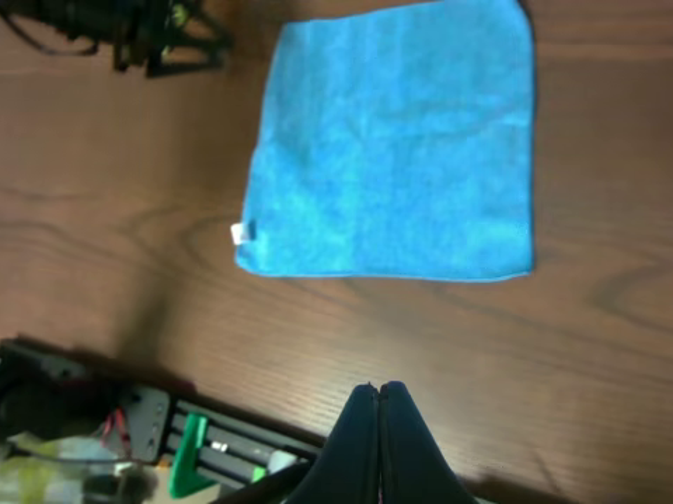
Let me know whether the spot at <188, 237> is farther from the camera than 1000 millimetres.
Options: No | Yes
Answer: No
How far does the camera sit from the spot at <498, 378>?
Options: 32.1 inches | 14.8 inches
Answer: 14.8 inches
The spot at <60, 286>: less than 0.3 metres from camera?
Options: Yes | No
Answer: No
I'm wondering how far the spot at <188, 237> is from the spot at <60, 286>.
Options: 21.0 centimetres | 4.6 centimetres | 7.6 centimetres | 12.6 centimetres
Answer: 21.0 centimetres
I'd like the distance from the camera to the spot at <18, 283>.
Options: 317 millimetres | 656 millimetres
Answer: 656 millimetres
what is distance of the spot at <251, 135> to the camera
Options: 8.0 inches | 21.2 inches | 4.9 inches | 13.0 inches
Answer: 21.2 inches
